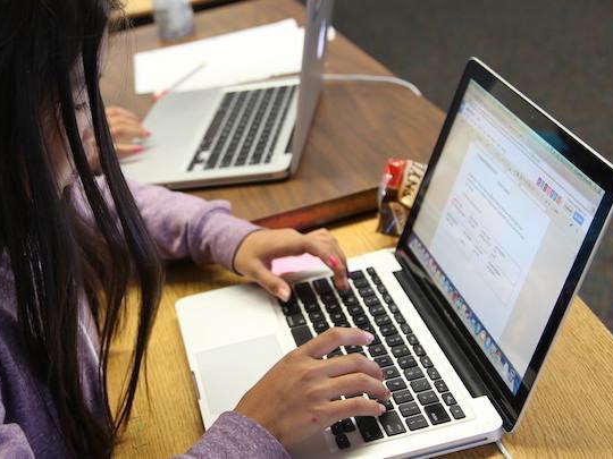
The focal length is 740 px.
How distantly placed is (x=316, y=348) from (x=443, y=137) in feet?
0.93

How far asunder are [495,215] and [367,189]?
309 millimetres

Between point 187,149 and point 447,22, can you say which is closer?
point 187,149

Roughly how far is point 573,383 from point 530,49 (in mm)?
2535

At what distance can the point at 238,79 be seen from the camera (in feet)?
4.34

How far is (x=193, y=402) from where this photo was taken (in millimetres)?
737

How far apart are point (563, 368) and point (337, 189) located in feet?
1.27

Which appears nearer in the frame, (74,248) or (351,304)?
(74,248)

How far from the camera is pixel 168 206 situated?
37.4 inches

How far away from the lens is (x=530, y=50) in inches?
118

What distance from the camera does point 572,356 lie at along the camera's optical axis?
2.44ft

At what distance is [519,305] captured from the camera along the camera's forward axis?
0.65m

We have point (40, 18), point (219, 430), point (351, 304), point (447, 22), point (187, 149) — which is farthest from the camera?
point (447, 22)

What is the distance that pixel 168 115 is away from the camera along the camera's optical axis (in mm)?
1228

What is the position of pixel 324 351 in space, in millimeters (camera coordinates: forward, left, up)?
(677, -16, -111)

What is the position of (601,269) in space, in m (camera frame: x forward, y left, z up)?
(1.99, -0.76, -0.10)

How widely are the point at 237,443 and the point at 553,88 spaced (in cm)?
241

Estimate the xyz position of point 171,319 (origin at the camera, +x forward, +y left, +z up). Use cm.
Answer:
(85, 16, -10)

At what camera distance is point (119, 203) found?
67cm

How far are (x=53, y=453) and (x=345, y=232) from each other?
460 millimetres

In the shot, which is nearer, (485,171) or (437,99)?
(485,171)

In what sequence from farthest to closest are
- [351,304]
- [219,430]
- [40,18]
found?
[351,304], [219,430], [40,18]

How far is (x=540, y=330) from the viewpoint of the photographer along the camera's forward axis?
0.62 metres
